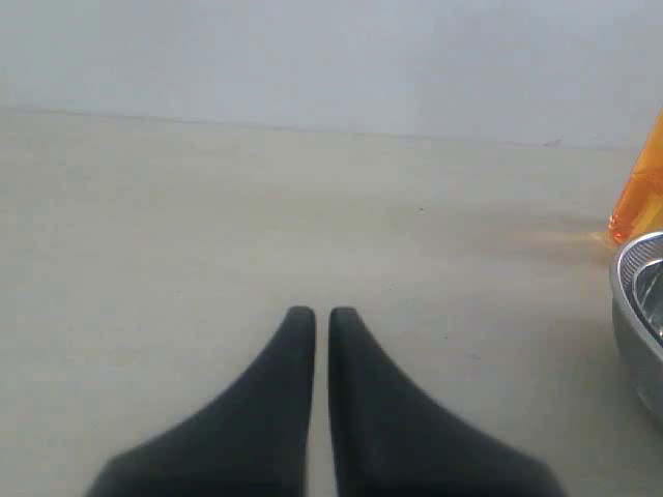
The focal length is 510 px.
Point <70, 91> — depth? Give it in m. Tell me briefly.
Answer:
Approximately 0.630 meters.
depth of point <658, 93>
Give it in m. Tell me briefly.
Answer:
0.665 meters or so.
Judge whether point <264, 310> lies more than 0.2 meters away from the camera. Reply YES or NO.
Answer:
YES.
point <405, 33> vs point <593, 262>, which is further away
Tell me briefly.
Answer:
Point <405, 33>.
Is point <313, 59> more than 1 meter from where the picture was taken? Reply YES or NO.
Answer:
NO.
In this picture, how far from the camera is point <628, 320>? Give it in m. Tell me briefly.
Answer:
Estimated at 0.288 meters.
